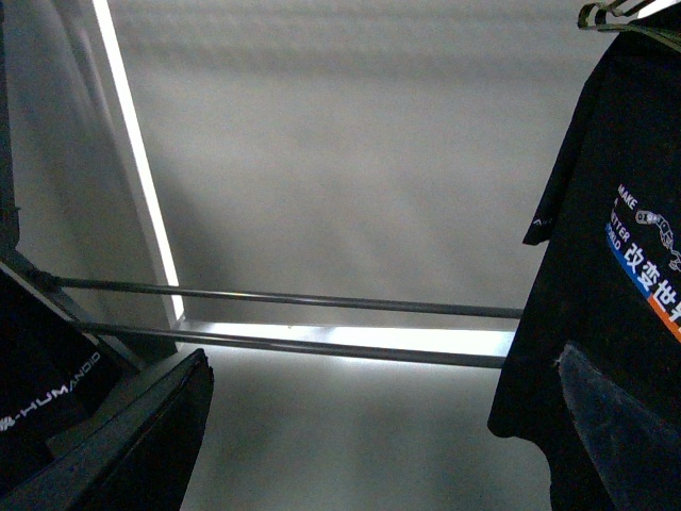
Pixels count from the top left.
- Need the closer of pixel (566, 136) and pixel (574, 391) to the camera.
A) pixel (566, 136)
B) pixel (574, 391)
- B)
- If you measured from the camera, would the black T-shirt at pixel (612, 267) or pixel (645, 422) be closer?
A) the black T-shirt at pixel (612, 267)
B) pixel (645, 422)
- B)
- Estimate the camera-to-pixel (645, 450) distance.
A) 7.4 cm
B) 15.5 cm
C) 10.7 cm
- A)
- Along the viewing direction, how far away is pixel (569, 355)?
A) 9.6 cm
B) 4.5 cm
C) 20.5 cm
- A)
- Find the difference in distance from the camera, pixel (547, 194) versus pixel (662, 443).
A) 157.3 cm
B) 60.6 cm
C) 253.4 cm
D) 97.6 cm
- B)
